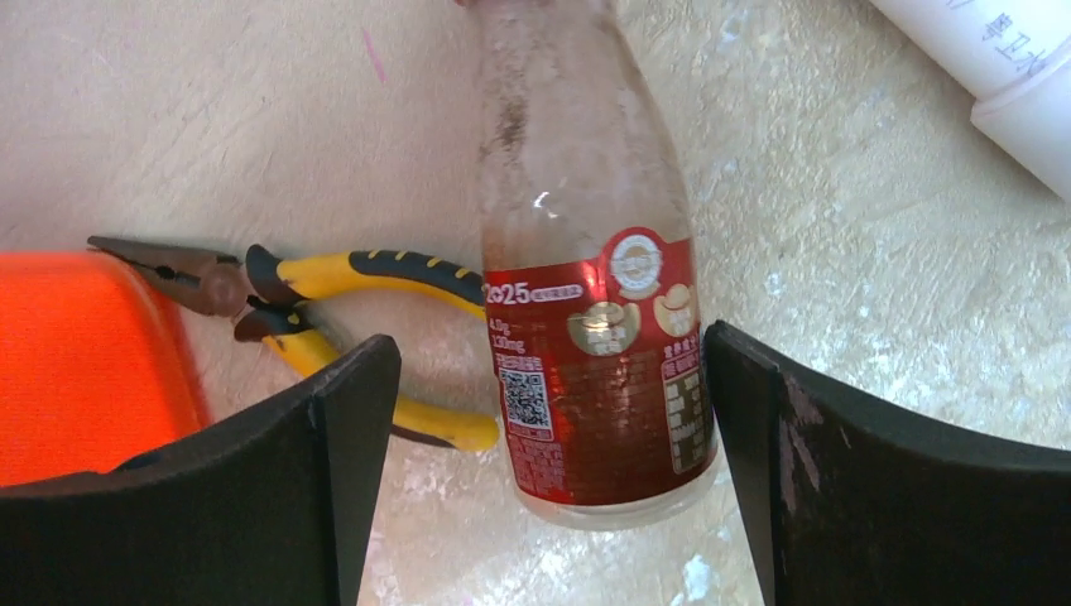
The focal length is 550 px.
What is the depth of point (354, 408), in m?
0.115
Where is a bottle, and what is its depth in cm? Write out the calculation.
Position in the image: (589, 265)
Endpoints: (485, 272), (690, 246)
Span in the image = √((690 - 485)² + (272 - 246)²) = 207 px
Physical span ≈ 4.7 cm
Distance = focal length · physical span / span in the image = 550 · 4.7 / 207 = 12.5 cm
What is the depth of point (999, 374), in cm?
16.0
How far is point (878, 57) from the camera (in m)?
0.167
